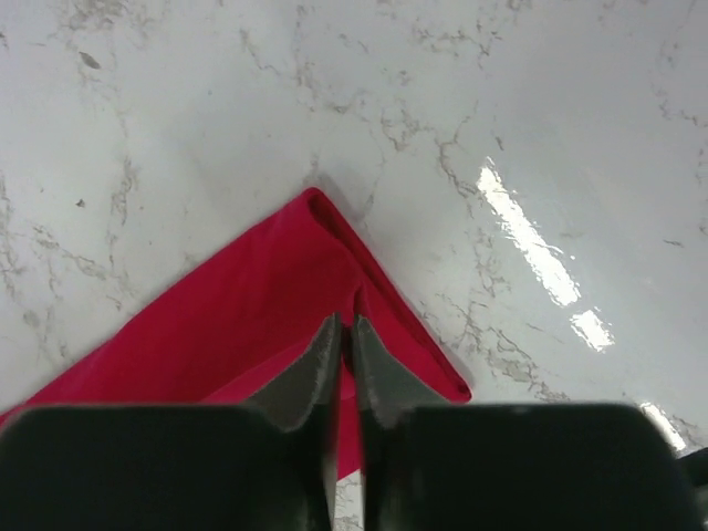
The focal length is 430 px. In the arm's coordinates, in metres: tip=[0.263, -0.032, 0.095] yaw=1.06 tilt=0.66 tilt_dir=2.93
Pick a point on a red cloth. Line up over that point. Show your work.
Red cloth: pixel (245, 314)
Where the gripper would land: (382, 269)
Gap right in the picture ≈ -0.079 m
Gap up in the picture ≈ -0.031 m
Picture right, in the arm's axes = (cos(yaw), sin(yaw)) = (cos(1.06), sin(1.06)) = (0.489, 0.872)
Picture up, in the arm's axes = (-sin(yaw), cos(yaw)) = (-0.872, 0.489)
Move = gap right · picture right + gap up · picture up = -0.079 · (0.489, 0.872) + (-0.031) · (-0.872, 0.489) = (-0.012, -0.084) m
Target = tip + move = (0.263, -0.032) + (-0.012, -0.084) = (0.251, -0.116) m
Length of the move = √((-0.012)² + (-0.084)²) = 0.085 m
Lined up before the move (within 0.02 m)? 0.085 ≥ 0.02, so no
